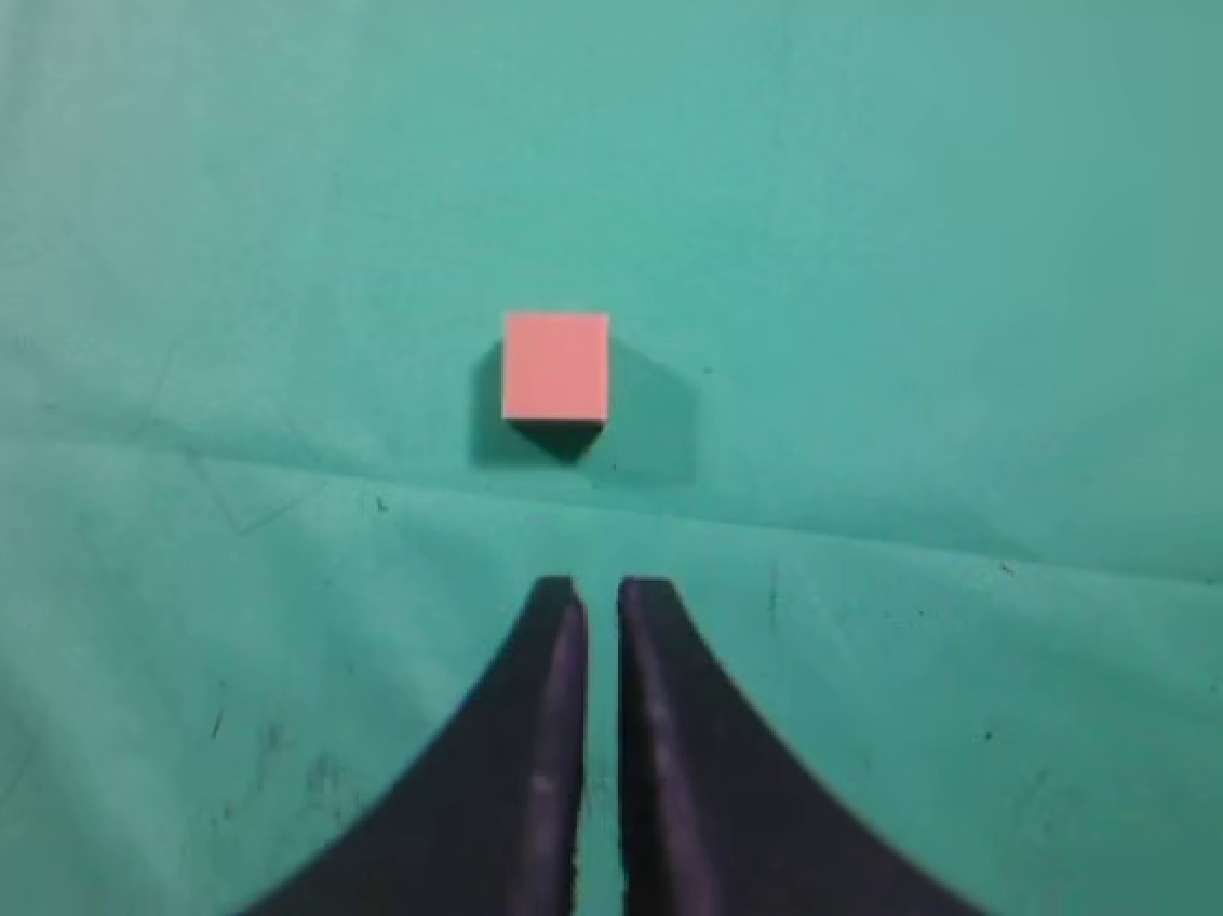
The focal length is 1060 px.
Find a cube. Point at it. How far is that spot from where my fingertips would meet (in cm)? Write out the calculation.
Where the fingertips would meet: at (595, 580), depth ~ 12.1 cm
Cube: at (554, 366), depth ~ 30.5 cm
Ahead = object depth - fingertip depth = 30.5 - 12.1 = 18.4 cm
Right of the fingertips ~ -1.4 cm
Down from the fingertips ~ -2.3 cm
Total distance = sqrt(ahead**2 + right**2 + down**2) = sqrt(18.4**2 + (-1.4)**2 + (-2.3)**2) = 18.6 cm
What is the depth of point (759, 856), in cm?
6.7
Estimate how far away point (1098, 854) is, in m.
0.322
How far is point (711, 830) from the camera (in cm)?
7.1
